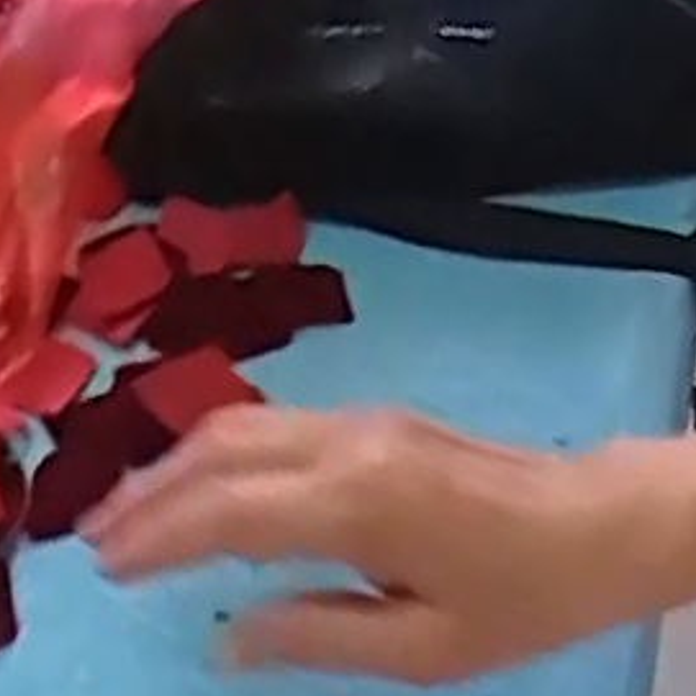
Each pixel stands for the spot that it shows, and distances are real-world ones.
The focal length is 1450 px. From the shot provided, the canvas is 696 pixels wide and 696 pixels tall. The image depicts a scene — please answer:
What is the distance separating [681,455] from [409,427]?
8.2 cm

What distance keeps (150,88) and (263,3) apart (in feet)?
0.20

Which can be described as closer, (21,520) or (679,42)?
(21,520)

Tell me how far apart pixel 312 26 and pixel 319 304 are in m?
0.12

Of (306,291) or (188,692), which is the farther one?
(306,291)

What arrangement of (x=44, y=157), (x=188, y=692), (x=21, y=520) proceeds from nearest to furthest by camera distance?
(x=188, y=692) < (x=21, y=520) < (x=44, y=157)

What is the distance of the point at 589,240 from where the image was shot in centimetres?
59.6

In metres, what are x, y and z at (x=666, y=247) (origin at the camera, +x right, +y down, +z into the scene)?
(0.132, -0.042, 0.593)

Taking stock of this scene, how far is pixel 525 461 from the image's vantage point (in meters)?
0.41

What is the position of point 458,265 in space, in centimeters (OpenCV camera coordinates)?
(4.6, -3.4, 60.1)

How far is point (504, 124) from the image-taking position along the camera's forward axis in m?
0.65

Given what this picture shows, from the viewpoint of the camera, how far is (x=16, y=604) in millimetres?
511

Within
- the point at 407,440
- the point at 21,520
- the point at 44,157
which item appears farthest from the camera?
the point at 44,157

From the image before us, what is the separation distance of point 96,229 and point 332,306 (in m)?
0.11

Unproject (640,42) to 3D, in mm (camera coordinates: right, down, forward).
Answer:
(126, -132, 614)

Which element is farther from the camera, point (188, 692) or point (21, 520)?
point (21, 520)

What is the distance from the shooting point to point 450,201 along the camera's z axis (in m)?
0.62

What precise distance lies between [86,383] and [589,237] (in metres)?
0.21

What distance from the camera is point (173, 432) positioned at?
0.54 metres

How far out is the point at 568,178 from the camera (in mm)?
657

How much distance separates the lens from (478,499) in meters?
0.39

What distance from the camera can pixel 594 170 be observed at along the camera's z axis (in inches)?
25.76

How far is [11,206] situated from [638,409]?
10.28 inches
